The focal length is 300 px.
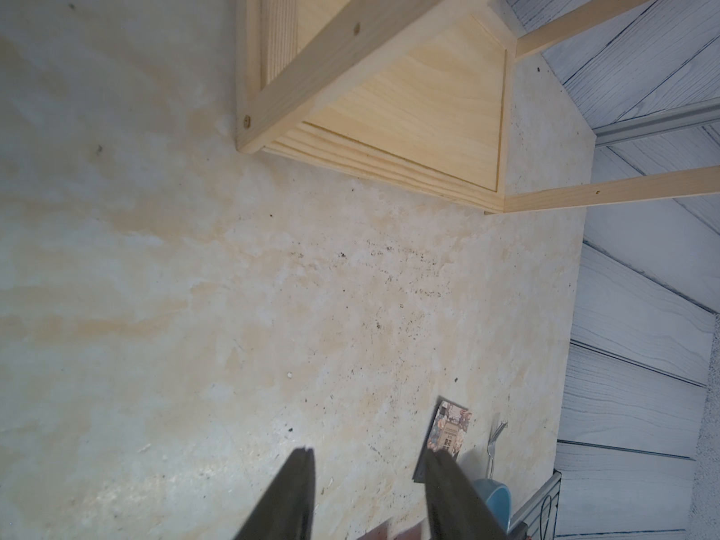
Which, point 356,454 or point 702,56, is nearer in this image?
point 356,454

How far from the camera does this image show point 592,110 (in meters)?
0.59

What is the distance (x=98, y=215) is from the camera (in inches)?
5.78

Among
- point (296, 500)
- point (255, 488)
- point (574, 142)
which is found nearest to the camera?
point (296, 500)

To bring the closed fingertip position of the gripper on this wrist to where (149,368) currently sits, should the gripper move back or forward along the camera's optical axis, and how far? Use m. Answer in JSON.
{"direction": "forward", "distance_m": 0.070}

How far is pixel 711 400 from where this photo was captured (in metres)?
0.52

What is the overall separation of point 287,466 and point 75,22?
19.4 centimetres

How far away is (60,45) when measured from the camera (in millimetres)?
137

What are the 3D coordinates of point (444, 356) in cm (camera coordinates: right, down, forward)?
(9.7, 9.4, 34.2)

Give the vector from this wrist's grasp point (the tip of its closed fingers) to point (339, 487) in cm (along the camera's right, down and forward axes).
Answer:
(-1.8, 12.1, 16.0)

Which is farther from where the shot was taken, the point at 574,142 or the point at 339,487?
the point at 574,142

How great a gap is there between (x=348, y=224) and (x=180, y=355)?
143 mm

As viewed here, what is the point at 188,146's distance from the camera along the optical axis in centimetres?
17.0

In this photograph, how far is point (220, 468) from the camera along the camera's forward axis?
7.41 inches

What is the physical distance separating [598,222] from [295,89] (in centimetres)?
74.5

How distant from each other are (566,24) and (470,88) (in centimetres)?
11.4

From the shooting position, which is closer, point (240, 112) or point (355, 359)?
point (240, 112)

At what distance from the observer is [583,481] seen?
0.64m

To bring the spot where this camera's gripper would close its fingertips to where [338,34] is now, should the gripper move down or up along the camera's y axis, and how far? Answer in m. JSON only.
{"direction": "up", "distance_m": 0.129}

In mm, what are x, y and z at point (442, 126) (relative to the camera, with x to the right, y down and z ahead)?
(75, -121, 280)

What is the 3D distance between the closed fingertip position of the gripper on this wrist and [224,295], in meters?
0.13

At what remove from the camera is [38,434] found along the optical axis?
13.6 centimetres

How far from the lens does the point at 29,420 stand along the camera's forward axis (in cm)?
13.4

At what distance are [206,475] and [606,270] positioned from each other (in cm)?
77.1

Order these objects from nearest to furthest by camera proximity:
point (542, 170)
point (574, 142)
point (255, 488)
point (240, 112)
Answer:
1. point (240, 112)
2. point (255, 488)
3. point (542, 170)
4. point (574, 142)

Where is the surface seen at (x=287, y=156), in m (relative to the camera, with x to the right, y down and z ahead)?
(-0.044, -0.064, 0.188)

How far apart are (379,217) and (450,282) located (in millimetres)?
125
